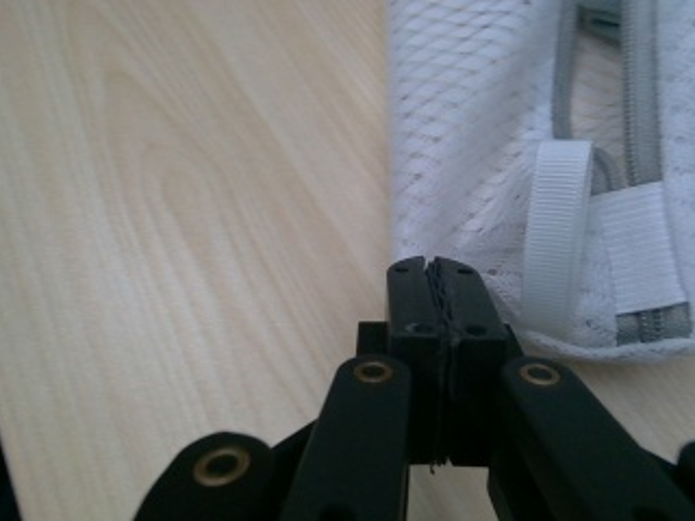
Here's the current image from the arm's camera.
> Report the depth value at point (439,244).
11.8 centimetres
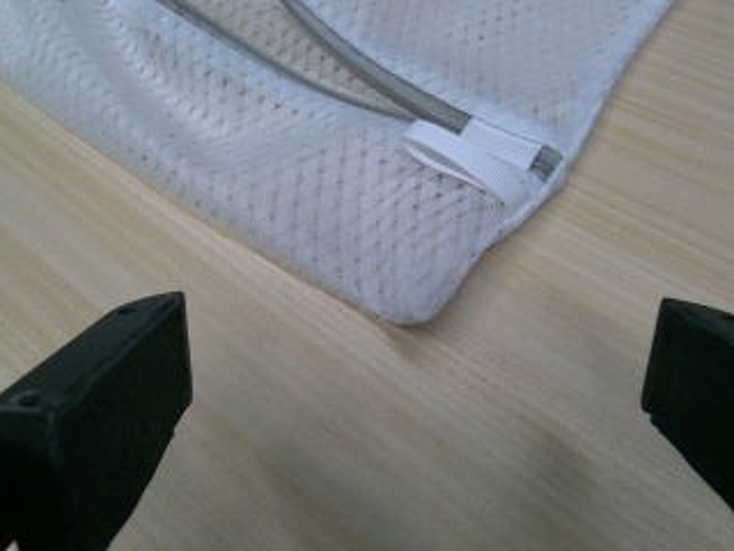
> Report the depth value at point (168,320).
7.7 centimetres
